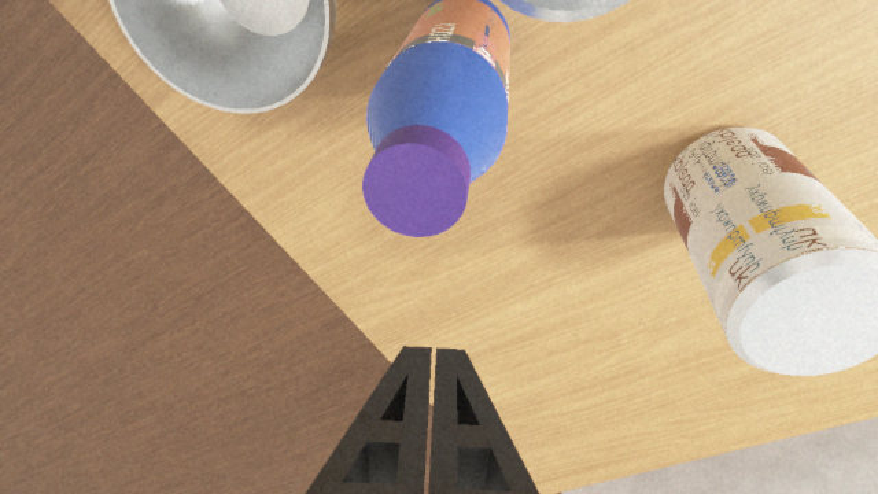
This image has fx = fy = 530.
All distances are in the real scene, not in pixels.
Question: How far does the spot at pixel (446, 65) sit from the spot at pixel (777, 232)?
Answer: around 0.146m

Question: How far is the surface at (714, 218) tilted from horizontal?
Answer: around 90°

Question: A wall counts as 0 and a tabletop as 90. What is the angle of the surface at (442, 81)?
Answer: around 21°

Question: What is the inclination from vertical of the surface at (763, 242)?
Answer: around 0°

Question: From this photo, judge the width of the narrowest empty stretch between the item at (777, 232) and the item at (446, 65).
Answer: around 0.109m

